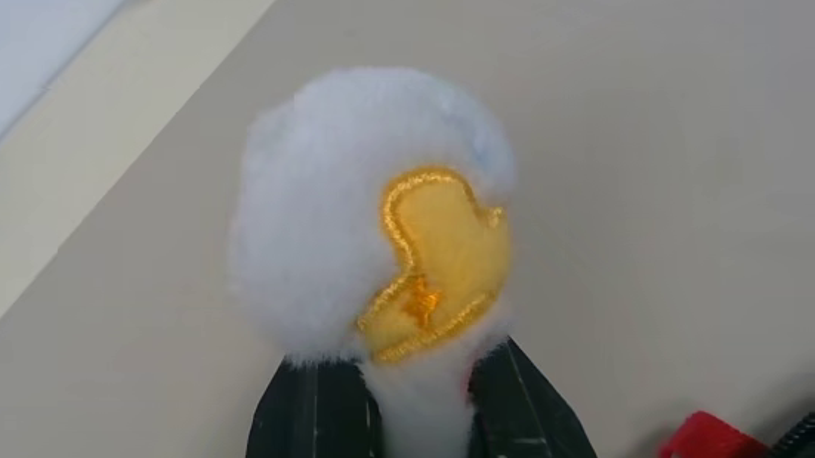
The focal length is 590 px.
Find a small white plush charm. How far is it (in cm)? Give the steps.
Position in the image: (369, 247)
Edges: (248, 309), (507, 322)
Size in pixels = sqrt((507 - 248)^2 + (322 - 309)^2) = 259 px
True size ≈ 3.1 cm
Distance from the camera = focal length * true size / size in pixels = 590 * 3.1 / 259 = 7.1 cm
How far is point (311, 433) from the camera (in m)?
0.062
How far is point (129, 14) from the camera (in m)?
0.523
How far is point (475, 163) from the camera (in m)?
0.074
